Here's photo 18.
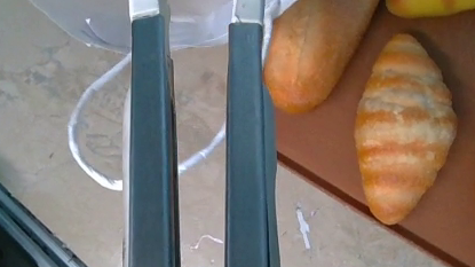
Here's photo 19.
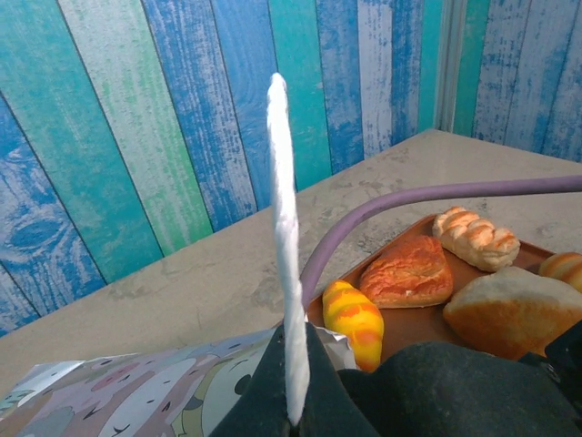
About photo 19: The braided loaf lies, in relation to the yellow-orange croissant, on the right side of it in the image.
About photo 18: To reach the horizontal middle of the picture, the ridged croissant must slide left.
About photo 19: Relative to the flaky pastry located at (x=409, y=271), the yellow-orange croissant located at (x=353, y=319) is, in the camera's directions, 7.7 cm to the left, 4.2 cm down and 5.2 cm back.
